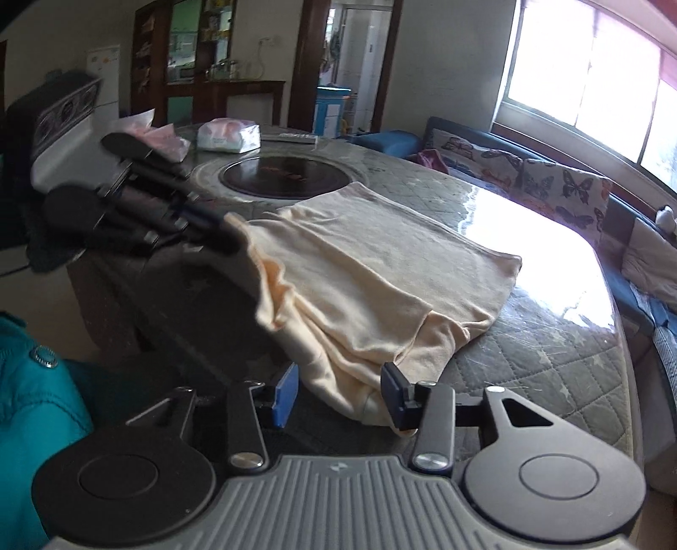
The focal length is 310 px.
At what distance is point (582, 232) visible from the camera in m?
1.422

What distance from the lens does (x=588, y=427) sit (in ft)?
0.616

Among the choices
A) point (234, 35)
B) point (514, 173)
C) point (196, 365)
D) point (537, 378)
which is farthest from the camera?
point (234, 35)

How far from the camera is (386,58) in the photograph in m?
1.752

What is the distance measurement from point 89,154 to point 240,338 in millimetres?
188

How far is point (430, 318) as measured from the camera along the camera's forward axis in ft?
0.780

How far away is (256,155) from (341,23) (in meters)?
3.936

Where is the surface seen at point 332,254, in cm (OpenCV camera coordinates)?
(-0.7, -3.5, 29.6)

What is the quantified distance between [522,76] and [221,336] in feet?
9.728

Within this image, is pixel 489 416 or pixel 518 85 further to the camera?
pixel 518 85

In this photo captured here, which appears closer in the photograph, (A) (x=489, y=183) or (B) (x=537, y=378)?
(B) (x=537, y=378)

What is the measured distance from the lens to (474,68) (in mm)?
1523

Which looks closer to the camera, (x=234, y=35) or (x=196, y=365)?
(x=196, y=365)

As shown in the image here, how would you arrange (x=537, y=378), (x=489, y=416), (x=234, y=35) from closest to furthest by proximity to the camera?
(x=489, y=416)
(x=537, y=378)
(x=234, y=35)

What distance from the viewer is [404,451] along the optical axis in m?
0.173

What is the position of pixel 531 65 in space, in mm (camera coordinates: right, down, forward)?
(1622, -1911, 1733)

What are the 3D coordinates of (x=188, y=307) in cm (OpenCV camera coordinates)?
(-12.7, 1.3, 24.1)

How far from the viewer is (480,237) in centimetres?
43.1

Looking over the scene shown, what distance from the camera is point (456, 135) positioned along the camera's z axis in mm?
1697

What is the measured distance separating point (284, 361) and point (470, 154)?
186.5cm

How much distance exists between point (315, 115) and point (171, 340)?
2.965m

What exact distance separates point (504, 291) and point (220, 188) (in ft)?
1.398

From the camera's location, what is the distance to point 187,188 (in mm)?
213
